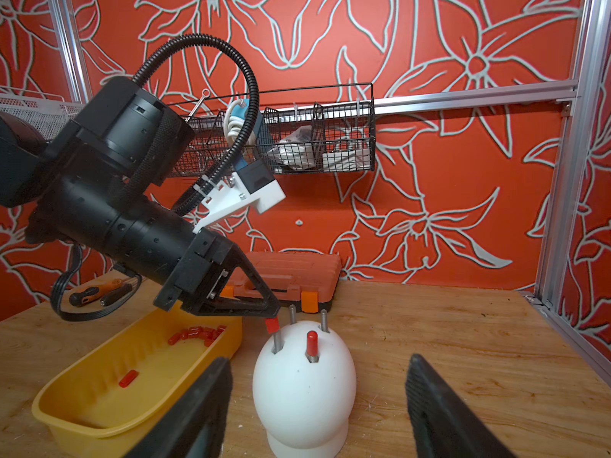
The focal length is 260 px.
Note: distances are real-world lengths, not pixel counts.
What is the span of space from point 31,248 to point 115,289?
0.241 metres

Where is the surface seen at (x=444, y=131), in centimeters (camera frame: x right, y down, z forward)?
(33.4, -21.9, 59.0)

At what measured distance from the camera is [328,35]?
0.592 m

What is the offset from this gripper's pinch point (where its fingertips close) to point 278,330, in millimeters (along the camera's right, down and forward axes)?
(-37, 62, 210)

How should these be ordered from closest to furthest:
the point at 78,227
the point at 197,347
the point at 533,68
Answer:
the point at 78,227 → the point at 197,347 → the point at 533,68

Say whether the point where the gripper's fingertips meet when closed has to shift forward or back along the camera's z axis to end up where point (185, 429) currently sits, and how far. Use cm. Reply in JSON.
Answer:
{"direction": "back", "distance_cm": 2.9}

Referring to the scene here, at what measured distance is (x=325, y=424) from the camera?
251 mm

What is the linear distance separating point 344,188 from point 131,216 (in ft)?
1.710

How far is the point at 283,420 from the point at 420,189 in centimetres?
56.3

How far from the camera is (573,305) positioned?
1.744ft

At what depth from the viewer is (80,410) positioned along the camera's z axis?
1.170ft

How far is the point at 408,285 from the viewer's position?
602 mm

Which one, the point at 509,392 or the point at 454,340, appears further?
the point at 454,340

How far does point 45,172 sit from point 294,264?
0.471 m

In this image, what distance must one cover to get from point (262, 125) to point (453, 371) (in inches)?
21.05

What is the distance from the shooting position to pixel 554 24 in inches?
19.09

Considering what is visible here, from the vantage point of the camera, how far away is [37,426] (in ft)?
1.166

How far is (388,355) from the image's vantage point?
41.1 centimetres

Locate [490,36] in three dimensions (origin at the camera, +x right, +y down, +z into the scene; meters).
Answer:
(0.397, -0.384, 0.518)

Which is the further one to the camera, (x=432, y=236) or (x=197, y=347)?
(x=432, y=236)

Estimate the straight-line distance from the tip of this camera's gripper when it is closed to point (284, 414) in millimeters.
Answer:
192

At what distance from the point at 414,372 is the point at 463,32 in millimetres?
696

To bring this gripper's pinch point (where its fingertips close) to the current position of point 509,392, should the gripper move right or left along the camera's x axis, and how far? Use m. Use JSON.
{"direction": "right", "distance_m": 0.268}

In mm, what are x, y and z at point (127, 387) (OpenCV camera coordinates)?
(-262, 218, 398)

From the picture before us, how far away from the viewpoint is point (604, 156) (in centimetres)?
45.0

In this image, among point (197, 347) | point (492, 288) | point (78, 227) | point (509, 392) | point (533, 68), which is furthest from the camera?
point (492, 288)

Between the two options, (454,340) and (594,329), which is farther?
(594,329)
